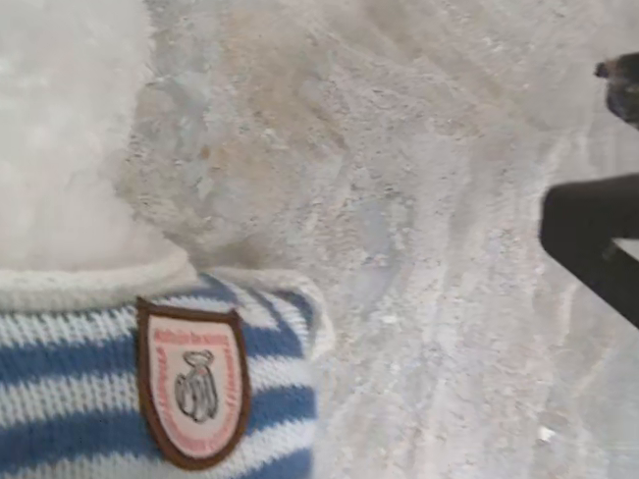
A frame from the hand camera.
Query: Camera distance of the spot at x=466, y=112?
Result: 288 mm.
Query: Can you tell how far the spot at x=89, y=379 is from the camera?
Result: 144 mm.
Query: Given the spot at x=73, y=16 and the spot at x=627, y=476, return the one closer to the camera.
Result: The spot at x=73, y=16.
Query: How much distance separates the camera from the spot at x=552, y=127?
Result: 301 mm.
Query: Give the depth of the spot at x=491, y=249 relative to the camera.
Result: 278 mm.
